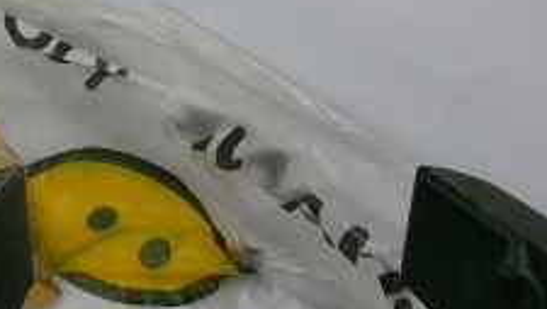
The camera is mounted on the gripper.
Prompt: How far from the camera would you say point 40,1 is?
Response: 16.3 centimeters

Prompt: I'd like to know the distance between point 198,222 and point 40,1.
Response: 9.2 centimeters

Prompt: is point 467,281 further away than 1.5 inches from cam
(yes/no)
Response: yes

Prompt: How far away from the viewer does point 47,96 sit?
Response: 21.3 centimeters

